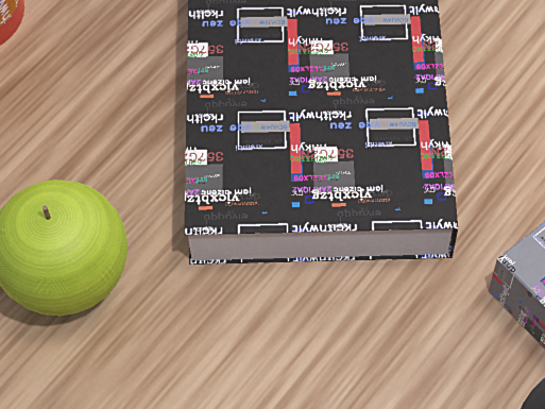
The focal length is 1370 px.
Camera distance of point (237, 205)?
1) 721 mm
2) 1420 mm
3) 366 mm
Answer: 1
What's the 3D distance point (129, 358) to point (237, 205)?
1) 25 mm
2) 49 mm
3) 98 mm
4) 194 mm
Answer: 3
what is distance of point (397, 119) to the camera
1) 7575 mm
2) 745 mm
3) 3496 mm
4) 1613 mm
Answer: 2
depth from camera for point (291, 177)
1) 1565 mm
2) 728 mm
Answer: 2
